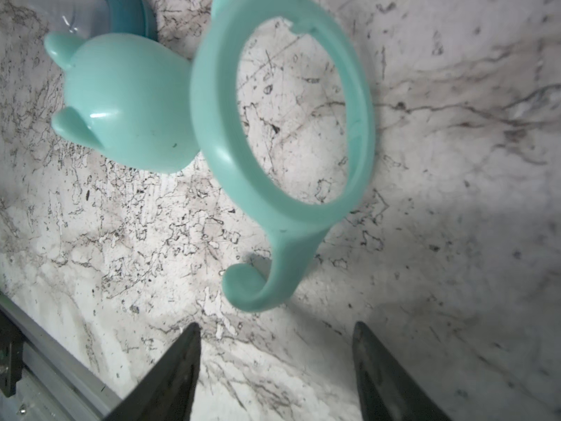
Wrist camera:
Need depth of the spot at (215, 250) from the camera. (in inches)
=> about 5.4 in
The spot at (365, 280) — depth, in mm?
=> about 102 mm
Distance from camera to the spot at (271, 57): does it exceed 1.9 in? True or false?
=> true
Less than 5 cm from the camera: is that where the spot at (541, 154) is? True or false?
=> false
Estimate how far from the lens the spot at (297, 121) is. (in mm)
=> about 113 mm
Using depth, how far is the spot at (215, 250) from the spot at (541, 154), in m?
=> about 0.142 m
